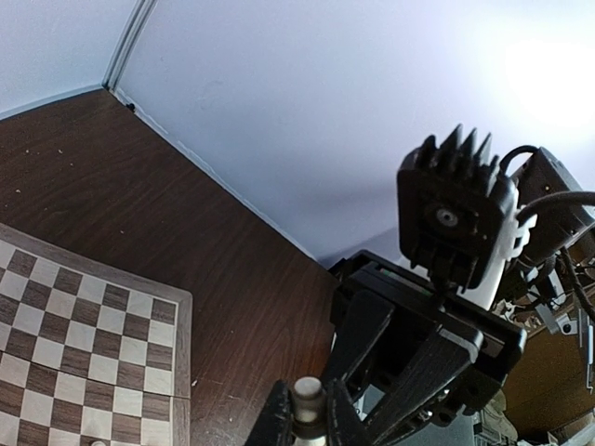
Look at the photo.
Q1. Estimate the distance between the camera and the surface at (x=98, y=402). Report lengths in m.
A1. Roughly 0.23m

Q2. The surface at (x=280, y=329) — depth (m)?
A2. Roughly 0.48m

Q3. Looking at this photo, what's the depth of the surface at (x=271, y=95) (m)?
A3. Roughly 0.57m

